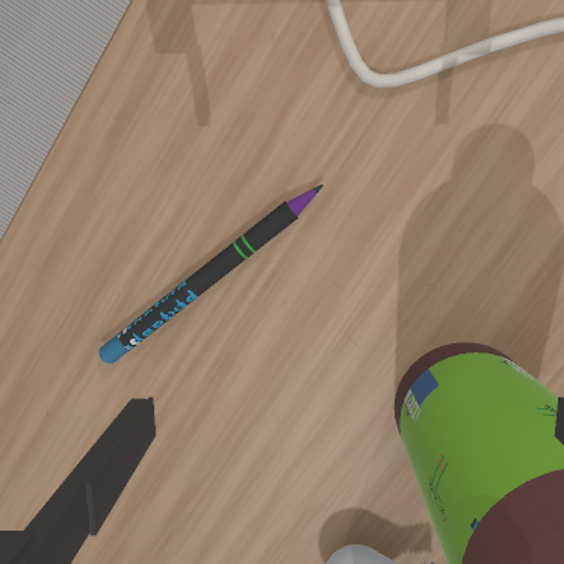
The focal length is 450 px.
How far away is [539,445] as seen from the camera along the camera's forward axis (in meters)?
0.129

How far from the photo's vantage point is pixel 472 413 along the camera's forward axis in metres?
0.157

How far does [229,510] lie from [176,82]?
0.214m

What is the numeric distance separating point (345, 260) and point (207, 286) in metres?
0.066

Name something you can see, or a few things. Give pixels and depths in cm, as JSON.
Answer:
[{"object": "pen", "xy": [206, 275], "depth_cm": 20.8}, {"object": "bottle", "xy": [546, 540], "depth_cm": 10.3}]

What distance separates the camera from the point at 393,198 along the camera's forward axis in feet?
0.675

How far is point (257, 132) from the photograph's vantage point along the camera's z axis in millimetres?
204

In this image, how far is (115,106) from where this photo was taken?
20.6cm

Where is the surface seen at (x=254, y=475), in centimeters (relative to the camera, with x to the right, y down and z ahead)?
(-1.4, 9.9, 23.7)

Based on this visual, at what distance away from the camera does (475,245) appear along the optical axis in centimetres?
20.7

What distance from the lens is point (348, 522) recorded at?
0.781 feet

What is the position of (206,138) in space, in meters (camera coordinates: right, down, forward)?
(-0.035, -0.066, 0.206)

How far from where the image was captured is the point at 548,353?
0.703 ft
